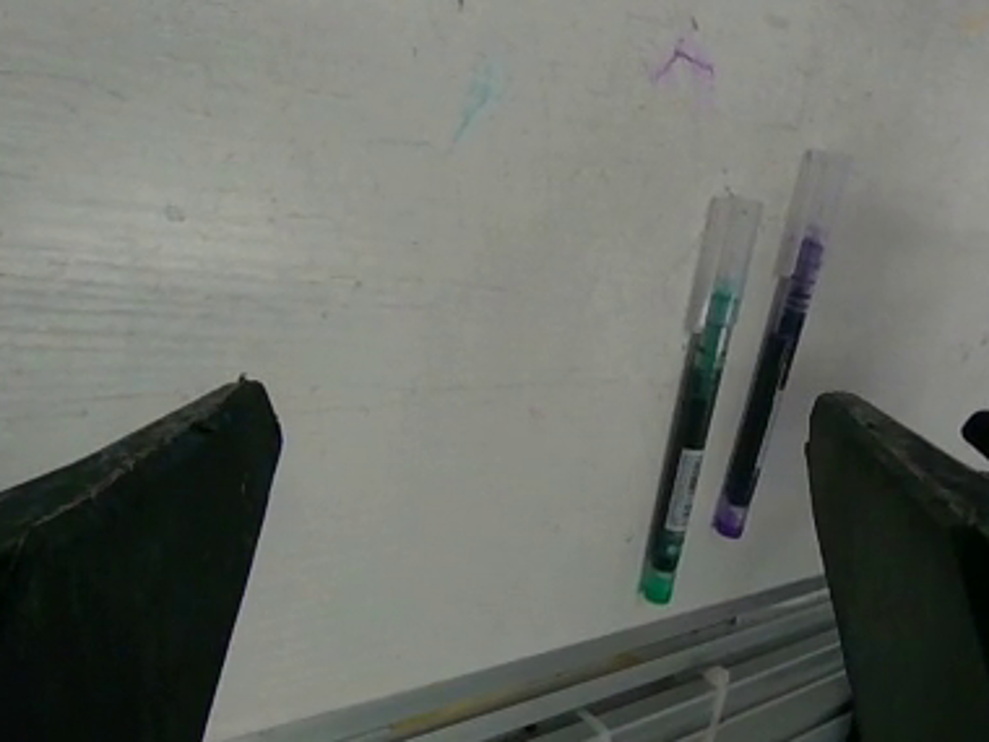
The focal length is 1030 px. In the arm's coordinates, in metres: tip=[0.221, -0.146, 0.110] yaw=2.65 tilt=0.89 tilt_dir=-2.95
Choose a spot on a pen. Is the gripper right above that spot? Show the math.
Pen: at (732, 219)
Going straight down, the gripper lands at: (232, 252)
Gap right in the picture ≈ 0.163 m
Gap up in the picture ≈ -0.026 m (measured in the arm's xy plane; from this camera angle, the point appears above the landing spot)
Picture right, in the arm's axes = (cos(yaw), sin(yaw)) = (cos(2.65), sin(2.65)) = (-0.882, 0.472)
Picture up, in the arm's axes = (-sin(yaw), cos(yaw)) = (-0.472, -0.882)
Move = gap right × picture right + gap up × picture up = 0.163 × (-0.882, 0.472) + (-0.026) × (-0.472, -0.882) = (-0.131, 0.100) m
Target = tip + move = (0.221, -0.146) + (-0.131, 0.100) = (0.090, -0.046) m
Length of the move = √((-0.131)² + 0.100²) = 0.165 m
Lined up (within 0.02 m)? 0.165 ≥ 0.02, so no
